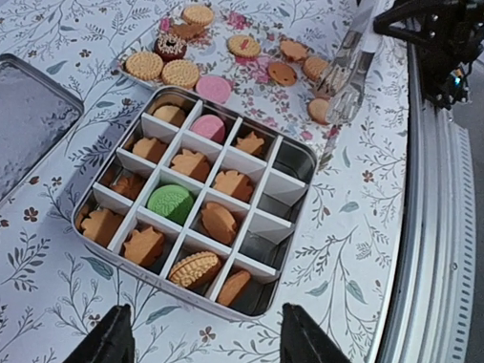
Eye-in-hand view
The lateral offset of the rose-print cloth near (9, 289) from the gripper fingertips is 0.190 meters to the left.
